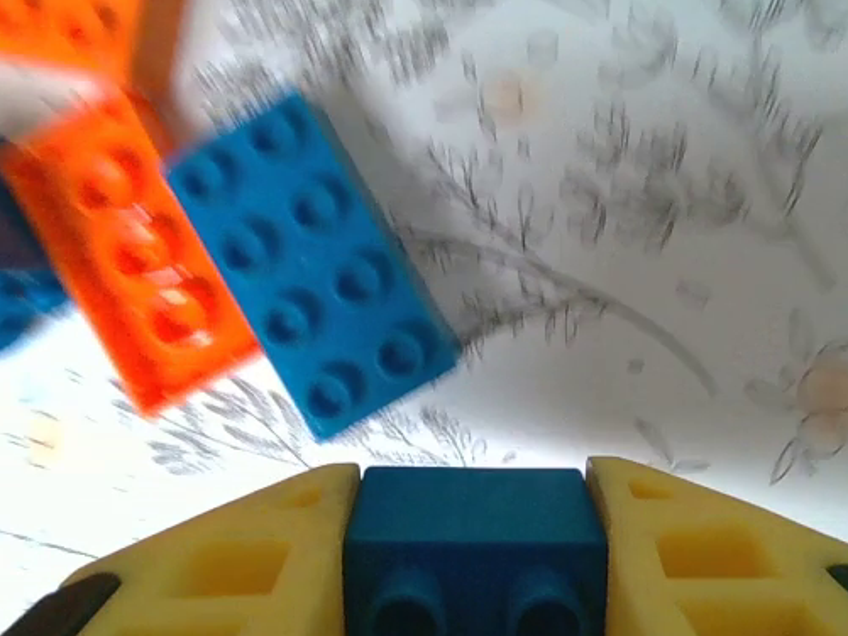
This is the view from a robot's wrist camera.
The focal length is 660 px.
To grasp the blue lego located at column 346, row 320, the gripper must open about 3.2 cm.
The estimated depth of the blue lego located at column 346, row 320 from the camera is 12.6 cm.
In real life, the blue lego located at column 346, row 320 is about 6.0 cm long.
